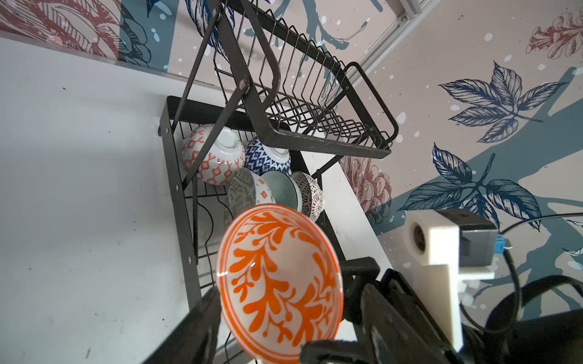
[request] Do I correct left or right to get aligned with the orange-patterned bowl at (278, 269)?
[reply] Left, no doubt.
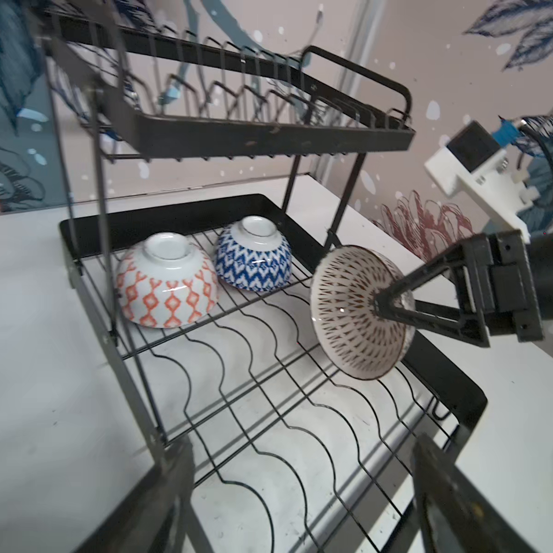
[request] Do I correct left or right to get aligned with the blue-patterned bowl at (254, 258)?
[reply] Left, no doubt.
